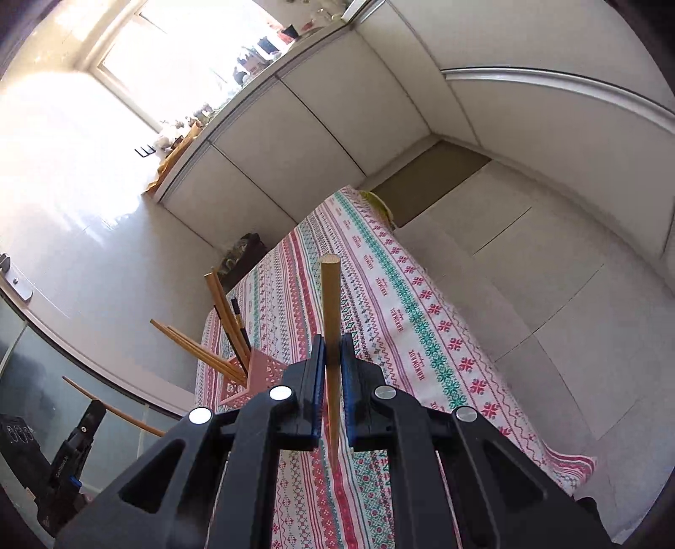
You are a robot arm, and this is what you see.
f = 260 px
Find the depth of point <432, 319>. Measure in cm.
28.9 centimetres

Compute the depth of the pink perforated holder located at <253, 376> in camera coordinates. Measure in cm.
29.6 centimetres

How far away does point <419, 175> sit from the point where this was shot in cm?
104.7 centimetres

